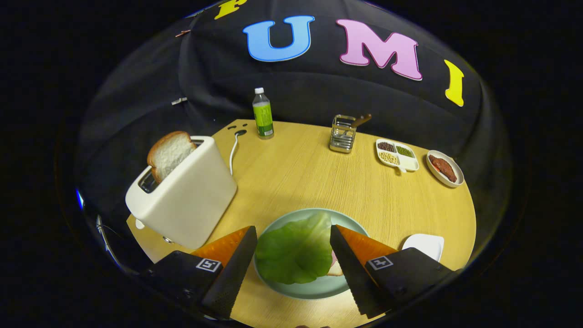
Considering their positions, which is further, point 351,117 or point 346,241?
point 351,117

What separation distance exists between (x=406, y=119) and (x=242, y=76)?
2.676 ft

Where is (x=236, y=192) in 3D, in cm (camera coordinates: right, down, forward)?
(-14.8, 6.4, 34.9)

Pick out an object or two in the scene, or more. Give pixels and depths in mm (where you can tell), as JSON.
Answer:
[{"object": "oval dish", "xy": [444, 168]}, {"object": "pale green plate", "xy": [319, 287]}, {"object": "small white tray", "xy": [426, 245]}, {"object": "metal holder", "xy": [342, 132], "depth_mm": 440}, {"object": "green-labelled bottle", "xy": [263, 114], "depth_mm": 478}, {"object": "green leaf", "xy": [296, 250]}]

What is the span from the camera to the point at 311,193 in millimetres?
344

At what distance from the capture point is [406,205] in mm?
292

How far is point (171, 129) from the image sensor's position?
24.66 inches

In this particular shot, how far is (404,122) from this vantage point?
0.517m

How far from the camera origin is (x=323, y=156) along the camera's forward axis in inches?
18.02

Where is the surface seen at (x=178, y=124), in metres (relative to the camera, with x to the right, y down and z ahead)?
(-0.720, -0.323, 0.664)

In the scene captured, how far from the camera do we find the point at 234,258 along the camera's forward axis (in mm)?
80

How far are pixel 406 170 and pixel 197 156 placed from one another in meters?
0.544

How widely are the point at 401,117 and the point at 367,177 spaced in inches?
16.68

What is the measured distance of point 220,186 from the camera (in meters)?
0.268

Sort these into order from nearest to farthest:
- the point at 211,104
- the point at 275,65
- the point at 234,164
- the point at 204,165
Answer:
1. the point at 204,165
2. the point at 234,164
3. the point at 275,65
4. the point at 211,104

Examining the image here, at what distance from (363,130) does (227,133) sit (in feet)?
2.081

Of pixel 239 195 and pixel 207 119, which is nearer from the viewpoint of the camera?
pixel 239 195

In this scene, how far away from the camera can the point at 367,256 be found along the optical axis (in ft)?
0.254
